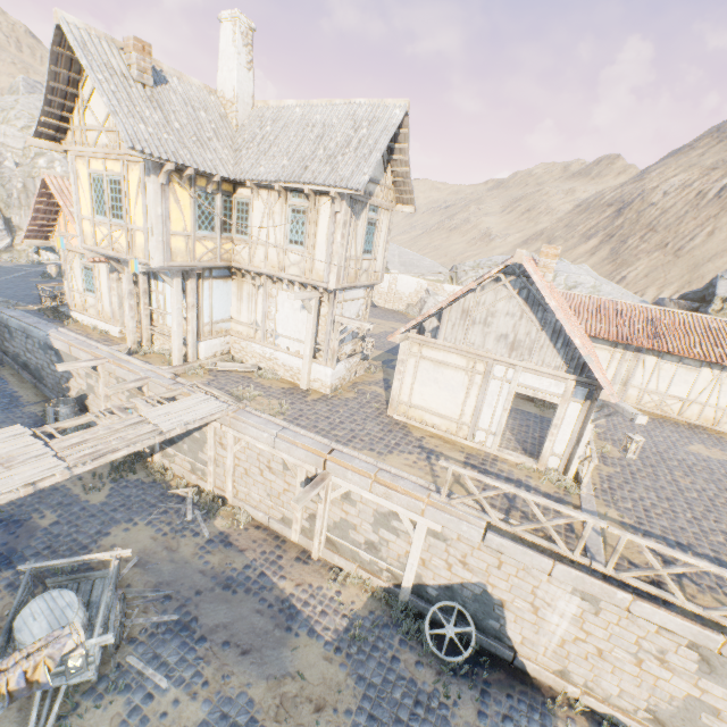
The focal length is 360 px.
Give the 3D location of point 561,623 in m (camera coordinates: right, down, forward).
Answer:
(4.38, 5.73, 8.03)

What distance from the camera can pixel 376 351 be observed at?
778 inches

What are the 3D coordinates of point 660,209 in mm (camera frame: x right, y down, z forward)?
(44052, -22826, 53906)

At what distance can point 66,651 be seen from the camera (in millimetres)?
5363

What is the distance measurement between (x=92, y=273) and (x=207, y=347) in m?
6.94

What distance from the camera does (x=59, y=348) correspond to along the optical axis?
14.9 m

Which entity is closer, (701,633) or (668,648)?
(701,633)

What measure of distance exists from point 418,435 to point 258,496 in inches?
217

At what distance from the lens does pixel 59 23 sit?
9281 millimetres

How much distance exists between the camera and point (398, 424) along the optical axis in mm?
12391

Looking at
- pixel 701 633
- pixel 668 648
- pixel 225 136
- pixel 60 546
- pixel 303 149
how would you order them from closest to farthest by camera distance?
pixel 701 633 < pixel 668 648 < pixel 60 546 < pixel 303 149 < pixel 225 136

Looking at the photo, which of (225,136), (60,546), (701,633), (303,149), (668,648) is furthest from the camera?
(225,136)

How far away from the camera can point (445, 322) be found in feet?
36.2

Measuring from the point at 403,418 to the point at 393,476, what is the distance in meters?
3.40

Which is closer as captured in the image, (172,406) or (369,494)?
(369,494)

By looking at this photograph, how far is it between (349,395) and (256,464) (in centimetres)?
428

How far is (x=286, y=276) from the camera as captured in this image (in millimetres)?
12836

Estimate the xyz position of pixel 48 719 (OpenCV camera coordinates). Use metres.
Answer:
(-5.81, 6.56, 6.70)

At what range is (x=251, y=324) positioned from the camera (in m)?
15.0

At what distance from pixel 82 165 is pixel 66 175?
430cm

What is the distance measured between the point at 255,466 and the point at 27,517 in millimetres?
6619

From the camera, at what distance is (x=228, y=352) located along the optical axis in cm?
1552

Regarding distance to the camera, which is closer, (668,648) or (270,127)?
(668,648)
